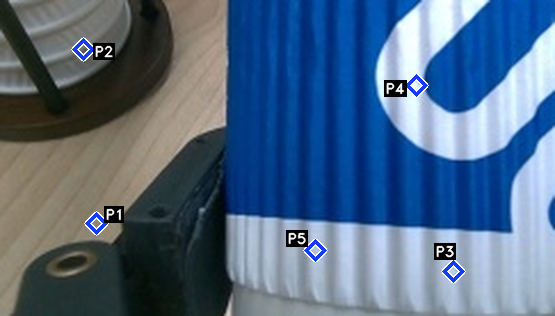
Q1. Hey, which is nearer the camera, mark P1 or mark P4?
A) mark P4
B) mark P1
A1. A)

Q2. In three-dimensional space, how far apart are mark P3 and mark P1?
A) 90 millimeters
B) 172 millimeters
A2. B)

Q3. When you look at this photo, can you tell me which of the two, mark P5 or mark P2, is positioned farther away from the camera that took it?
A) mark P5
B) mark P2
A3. B)

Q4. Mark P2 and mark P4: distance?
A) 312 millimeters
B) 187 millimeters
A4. B)

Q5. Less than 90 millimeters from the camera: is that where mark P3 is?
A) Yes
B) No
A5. A)

